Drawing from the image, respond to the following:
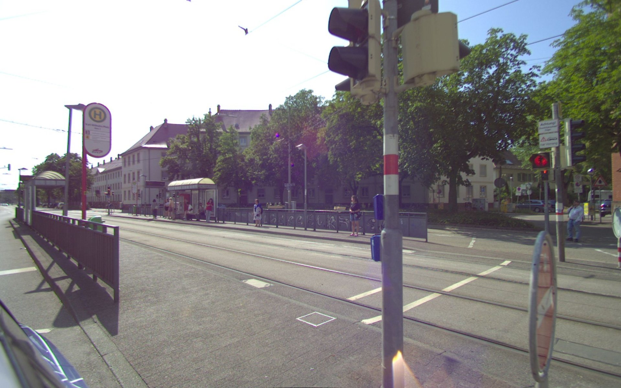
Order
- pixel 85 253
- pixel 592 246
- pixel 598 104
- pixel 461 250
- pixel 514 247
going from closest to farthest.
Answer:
1. pixel 85 253
2. pixel 461 250
3. pixel 514 247
4. pixel 592 246
5. pixel 598 104

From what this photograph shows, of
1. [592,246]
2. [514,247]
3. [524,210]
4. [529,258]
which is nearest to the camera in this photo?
[529,258]

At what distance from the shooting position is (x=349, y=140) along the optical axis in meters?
25.5

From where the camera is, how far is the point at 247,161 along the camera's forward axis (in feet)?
120

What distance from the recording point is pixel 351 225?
41.4 ft

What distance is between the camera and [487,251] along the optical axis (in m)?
9.34

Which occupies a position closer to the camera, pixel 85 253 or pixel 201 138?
pixel 85 253

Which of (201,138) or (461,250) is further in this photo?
(201,138)

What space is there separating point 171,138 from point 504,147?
52.9 meters

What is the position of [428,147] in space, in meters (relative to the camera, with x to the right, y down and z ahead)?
(8.29, -2.98, 21.75)

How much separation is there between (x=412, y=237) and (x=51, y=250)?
37.1ft

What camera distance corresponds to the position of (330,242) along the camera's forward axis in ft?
38.3

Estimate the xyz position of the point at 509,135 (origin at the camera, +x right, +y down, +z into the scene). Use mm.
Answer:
(10990, -3005, 17411)

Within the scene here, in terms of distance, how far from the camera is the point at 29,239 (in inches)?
485

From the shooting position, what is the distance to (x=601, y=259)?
27.8 feet

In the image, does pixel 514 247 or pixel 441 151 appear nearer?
pixel 514 247

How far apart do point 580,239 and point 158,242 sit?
16.7 m

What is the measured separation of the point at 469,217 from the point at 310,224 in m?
10.3

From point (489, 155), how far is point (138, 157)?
5297cm

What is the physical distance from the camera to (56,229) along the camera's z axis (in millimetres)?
8841

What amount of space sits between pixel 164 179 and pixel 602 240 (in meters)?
54.7

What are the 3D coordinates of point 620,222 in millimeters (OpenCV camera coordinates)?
(21503, 1979, 22021)

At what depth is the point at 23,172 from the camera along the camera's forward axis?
86.0 ft
